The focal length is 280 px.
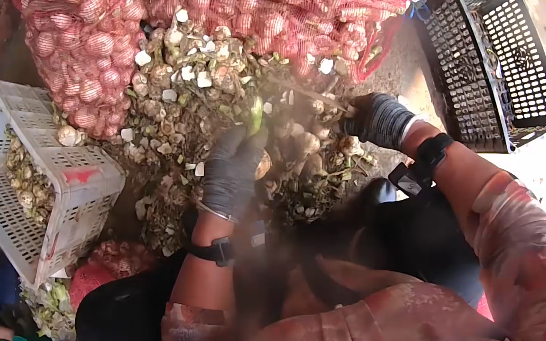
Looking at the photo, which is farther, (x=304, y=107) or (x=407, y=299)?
(x=304, y=107)

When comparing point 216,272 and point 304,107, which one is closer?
point 216,272

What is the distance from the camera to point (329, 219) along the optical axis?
0.675 metres

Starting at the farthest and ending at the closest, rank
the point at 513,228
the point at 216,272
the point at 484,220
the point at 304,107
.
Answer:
the point at 304,107, the point at 216,272, the point at 484,220, the point at 513,228

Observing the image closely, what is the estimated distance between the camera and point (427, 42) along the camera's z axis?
63.1cm

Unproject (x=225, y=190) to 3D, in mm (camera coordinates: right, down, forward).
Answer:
(-58, 24, 338)

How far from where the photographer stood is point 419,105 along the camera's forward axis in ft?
2.167

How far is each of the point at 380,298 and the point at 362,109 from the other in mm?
261

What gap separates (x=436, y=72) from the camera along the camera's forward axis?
64.1 centimetres

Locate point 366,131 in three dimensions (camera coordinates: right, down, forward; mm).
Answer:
(133, -55, 379)

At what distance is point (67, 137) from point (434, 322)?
0.768m

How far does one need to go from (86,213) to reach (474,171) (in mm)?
784

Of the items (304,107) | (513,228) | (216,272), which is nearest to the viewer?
(513,228)

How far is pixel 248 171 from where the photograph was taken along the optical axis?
0.354 m

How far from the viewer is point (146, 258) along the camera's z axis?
684mm

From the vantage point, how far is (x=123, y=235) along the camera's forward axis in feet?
2.335

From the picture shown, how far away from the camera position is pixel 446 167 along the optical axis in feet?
0.972

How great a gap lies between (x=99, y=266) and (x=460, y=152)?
0.829m

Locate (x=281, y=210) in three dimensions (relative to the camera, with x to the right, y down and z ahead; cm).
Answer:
(2.0, 9.4, 65.4)

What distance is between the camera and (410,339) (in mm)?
179

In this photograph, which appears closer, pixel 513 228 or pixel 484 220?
pixel 513 228

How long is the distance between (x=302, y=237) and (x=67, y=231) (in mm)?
584

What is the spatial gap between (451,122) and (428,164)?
0.468 metres
